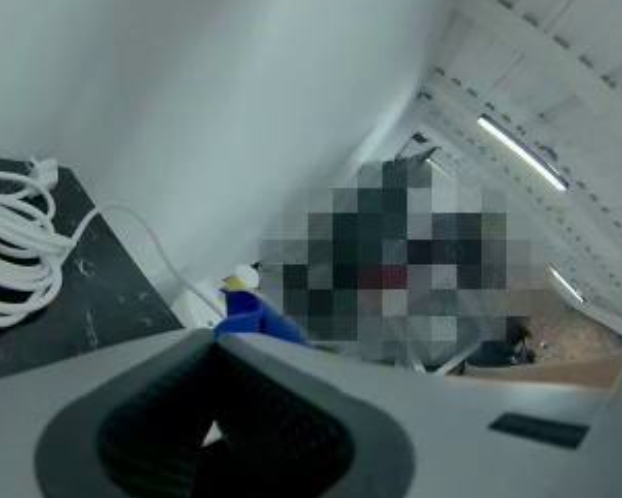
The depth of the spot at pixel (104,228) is 0.501 meters.
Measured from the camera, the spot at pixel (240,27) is 0.681 meters away.
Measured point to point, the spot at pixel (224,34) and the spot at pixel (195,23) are 0.116 meters apart.
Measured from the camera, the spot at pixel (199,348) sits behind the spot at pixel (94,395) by 0.037 meters.
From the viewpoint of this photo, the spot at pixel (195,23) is 0.551 meters away.
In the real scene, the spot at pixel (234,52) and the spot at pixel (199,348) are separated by 0.874 meters, point to point.
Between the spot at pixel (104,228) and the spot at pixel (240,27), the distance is 0.628 meters.
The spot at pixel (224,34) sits 0.651 meters from the camera.
